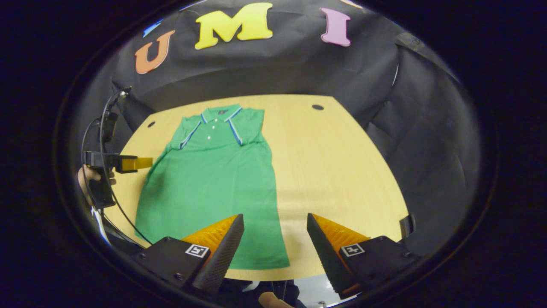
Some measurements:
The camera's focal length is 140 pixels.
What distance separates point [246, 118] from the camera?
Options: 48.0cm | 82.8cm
48.0cm

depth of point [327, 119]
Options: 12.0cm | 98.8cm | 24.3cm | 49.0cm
49.0cm

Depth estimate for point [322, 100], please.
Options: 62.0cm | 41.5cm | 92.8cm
62.0cm

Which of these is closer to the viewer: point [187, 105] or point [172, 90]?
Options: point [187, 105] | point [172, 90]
point [172, 90]

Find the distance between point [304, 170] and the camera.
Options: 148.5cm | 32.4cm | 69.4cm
32.4cm

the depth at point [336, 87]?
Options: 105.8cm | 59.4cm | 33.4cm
59.4cm

